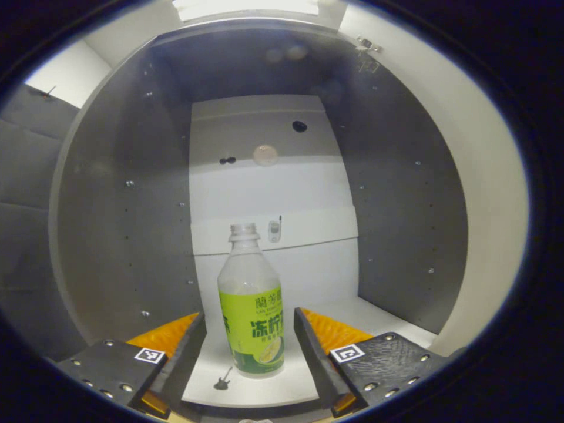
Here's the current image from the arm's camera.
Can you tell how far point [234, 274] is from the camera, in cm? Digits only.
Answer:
17.2
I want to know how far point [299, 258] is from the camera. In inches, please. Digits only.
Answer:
16.5
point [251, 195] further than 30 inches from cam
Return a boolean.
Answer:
False
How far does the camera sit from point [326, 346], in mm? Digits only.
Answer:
81
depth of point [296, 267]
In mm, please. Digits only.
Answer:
415
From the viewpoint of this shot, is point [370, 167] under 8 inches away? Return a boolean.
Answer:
False
